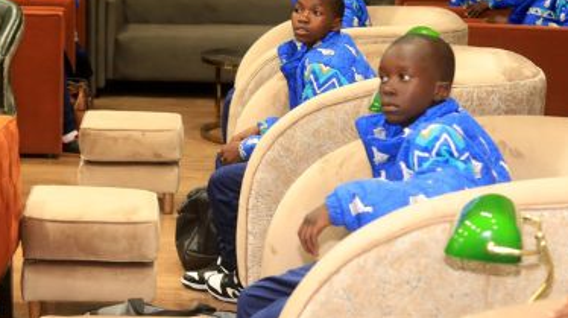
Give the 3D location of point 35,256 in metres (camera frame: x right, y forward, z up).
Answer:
(-0.74, 4.61, -0.29)

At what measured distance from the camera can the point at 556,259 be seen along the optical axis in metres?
2.76

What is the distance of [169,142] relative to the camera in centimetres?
612

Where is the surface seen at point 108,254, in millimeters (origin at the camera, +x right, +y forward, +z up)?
(-518, 4603, -283)

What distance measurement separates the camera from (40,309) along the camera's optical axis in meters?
4.83

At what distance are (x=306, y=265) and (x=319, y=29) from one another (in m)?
1.50

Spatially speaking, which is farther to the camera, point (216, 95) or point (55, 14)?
point (216, 95)

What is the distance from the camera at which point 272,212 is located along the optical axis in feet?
13.8

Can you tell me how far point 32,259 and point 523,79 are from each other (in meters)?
1.58

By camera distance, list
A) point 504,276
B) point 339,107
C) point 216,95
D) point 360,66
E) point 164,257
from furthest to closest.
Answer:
point 216,95
point 164,257
point 360,66
point 339,107
point 504,276

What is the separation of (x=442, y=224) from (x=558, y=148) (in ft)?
2.46

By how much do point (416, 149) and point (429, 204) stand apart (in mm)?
568

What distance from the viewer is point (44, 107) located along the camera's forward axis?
7.58 meters

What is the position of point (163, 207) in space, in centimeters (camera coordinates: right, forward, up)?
(-50, 645, -20)

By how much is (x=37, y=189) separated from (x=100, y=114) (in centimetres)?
147

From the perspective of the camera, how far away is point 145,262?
184 inches

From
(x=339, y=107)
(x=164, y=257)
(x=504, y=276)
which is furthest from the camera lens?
(x=164, y=257)

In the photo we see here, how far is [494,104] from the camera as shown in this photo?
3928 millimetres

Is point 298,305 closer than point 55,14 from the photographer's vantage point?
Yes

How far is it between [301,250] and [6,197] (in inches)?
46.1

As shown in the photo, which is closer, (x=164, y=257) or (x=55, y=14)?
(x=164, y=257)

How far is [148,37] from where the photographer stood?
9868 millimetres

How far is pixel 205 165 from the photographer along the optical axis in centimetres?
762
